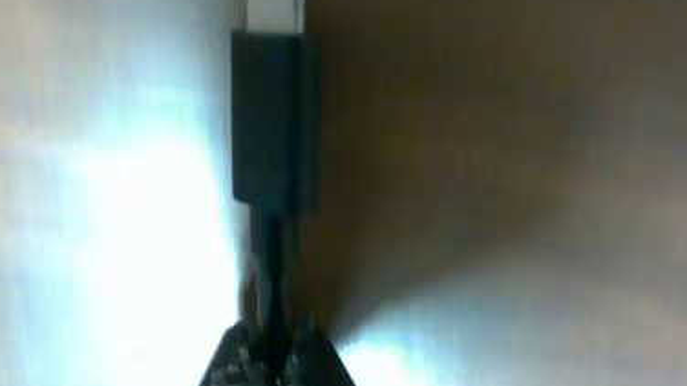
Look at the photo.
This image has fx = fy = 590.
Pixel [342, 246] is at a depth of 0.091 meters.
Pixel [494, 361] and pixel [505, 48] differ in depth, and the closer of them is pixel [505, 48].
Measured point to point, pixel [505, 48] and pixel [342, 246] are 0.036 meters apart.
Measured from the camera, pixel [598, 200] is 0.085 meters away.
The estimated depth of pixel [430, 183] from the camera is 0.085 meters.
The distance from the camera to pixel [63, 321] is 0.102 meters.
